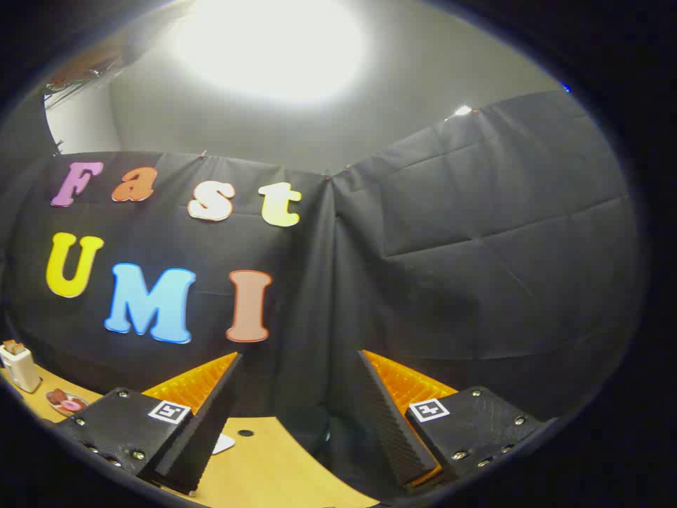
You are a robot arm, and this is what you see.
* **the point at x=252, y=164 depth value:** 0.895 m.
* **far object the point at x=202, y=193 vs the point at x=136, y=298:** The point at x=202, y=193.
* **camera distance the point at x=312, y=295 minus the point at x=437, y=284:** 0.269 m.
* **Euclidean the point at x=437, y=284–the point at x=195, y=327:** 0.736 m.
* **the point at x=195, y=327 distance from viewpoint:** 0.613 m.
* **the point at x=411, y=286 distance to camera:** 0.594 m.
